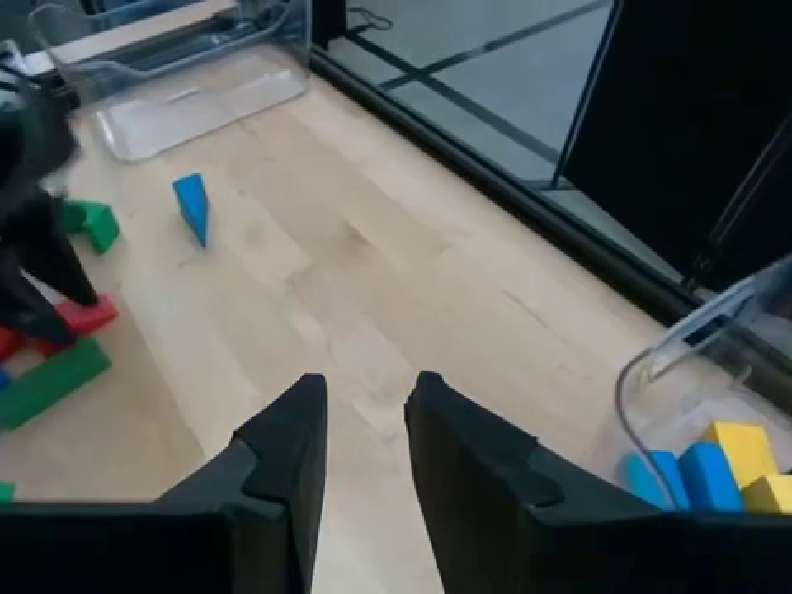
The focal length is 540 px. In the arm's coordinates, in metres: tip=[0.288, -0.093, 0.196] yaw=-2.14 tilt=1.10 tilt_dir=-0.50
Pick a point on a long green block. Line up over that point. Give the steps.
Long green block: pixel (78, 363)
Where the gripper would land: below the picture
Gap right in the picture ≈ -0.199 m
Gap up in the picture ≈ 0.147 m
Picture right, in the arm's axes = (cos(yaw), sin(yaw)) = (cos(-2.14), sin(-2.14)) = (-0.539, -0.842)
Picture up, in the arm's axes = (-sin(yaw), cos(yaw)) = (0.842, -0.539)
Move = gap right × picture right + gap up × picture up = -0.199 × (-0.539, -0.842) + 0.147 × (0.842, -0.539) = (0.231, 0.088) m
Target = tip + move = (0.288, -0.093) + (0.231, 0.088) = (0.519, -0.005) m
Length of the move = √(0.231² + 0.088²) = 0.247 m
Lined up before moving (within 0.02 m)? 0.247 ≥ 0.02, so no
